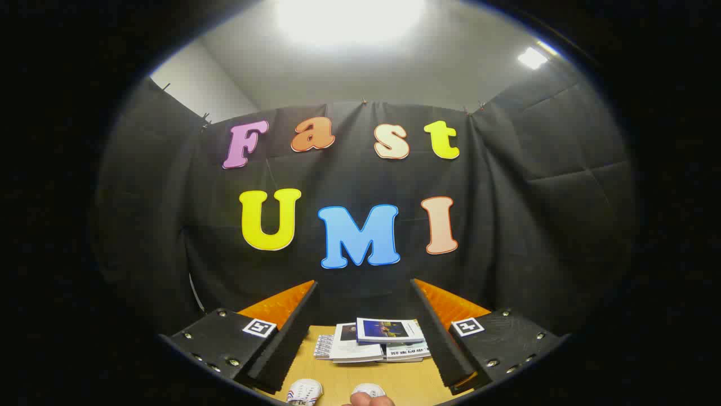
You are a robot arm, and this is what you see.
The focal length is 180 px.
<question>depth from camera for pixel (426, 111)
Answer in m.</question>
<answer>0.95</answer>
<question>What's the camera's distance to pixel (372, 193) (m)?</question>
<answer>0.85</answer>
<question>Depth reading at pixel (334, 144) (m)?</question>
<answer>0.88</answer>
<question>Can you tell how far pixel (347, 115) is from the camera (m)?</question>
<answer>0.91</answer>
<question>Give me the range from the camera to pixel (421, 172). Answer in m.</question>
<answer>0.88</answer>
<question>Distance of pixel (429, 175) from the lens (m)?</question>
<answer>0.88</answer>
